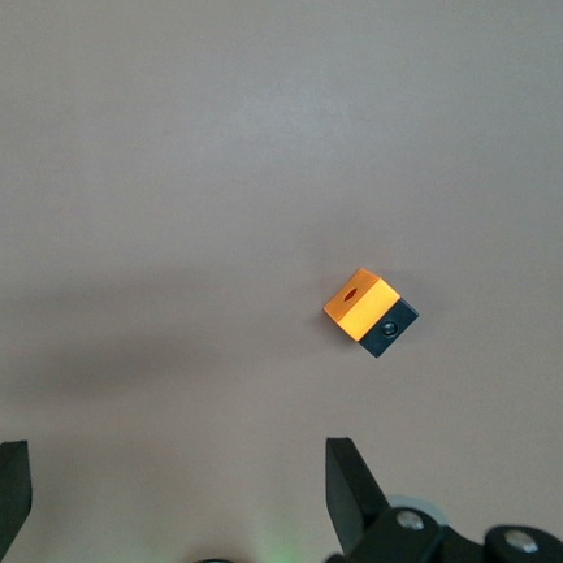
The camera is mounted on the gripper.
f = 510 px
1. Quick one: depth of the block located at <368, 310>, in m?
0.565 m.
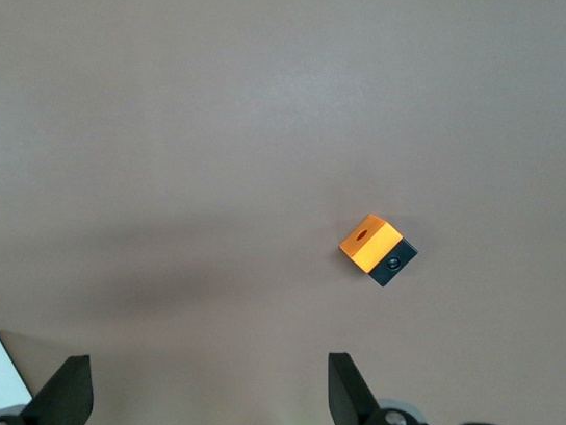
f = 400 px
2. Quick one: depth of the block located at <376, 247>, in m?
0.556 m.
